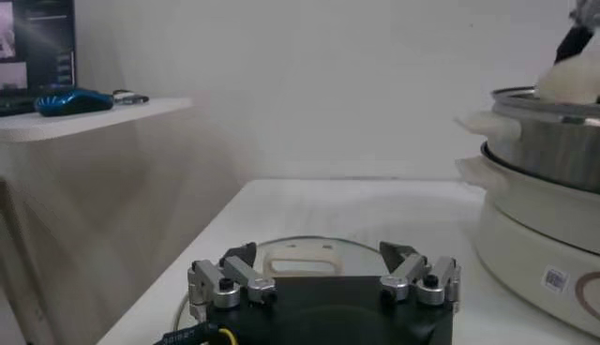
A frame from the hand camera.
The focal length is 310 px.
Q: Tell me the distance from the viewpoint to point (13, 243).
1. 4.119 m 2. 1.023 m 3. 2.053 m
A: 2.
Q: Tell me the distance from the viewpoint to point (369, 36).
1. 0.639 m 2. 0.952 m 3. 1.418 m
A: 1.
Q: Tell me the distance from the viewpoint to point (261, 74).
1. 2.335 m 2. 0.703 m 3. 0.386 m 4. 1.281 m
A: 2.
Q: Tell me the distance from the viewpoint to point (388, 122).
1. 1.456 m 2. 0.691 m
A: 2.
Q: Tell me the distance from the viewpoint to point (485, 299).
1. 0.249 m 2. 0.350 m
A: 2.
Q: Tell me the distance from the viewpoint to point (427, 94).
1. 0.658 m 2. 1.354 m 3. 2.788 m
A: 1.
